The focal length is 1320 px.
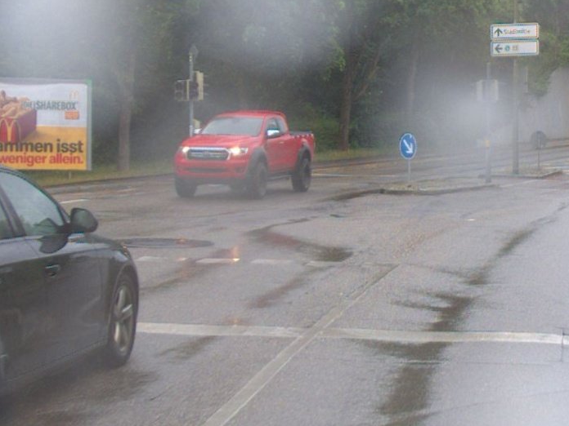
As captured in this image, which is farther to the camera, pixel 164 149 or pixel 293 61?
pixel 164 149

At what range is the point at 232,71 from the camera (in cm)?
5336

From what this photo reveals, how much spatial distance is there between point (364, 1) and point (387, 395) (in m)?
43.1

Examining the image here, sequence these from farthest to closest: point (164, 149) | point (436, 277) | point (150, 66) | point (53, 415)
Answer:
1. point (164, 149)
2. point (150, 66)
3. point (436, 277)
4. point (53, 415)

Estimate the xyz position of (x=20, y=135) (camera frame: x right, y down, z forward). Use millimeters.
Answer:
(-7873, -2242, 41404)

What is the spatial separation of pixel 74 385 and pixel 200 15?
37.7 m

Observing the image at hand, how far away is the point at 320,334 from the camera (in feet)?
36.2

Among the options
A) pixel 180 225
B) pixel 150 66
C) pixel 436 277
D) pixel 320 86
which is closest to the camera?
pixel 436 277

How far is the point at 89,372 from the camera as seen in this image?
8945 mm

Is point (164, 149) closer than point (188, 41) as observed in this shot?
No

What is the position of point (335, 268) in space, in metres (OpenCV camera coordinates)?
(0.63, 0.65, 16.34)

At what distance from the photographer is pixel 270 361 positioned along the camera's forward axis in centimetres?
960

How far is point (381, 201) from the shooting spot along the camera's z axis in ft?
103

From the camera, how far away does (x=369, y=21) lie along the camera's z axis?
5338 cm

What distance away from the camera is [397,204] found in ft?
99.8

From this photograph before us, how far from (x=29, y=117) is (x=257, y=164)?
13194mm

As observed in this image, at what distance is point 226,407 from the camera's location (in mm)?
8105

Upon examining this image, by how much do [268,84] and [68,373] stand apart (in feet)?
154

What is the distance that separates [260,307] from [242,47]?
3449 centimetres

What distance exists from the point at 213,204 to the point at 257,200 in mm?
1488

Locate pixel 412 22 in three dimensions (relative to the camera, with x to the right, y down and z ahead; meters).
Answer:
(5.13, -7.37, 53.25)

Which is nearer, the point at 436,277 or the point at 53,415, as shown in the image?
the point at 53,415

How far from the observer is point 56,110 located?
41569mm
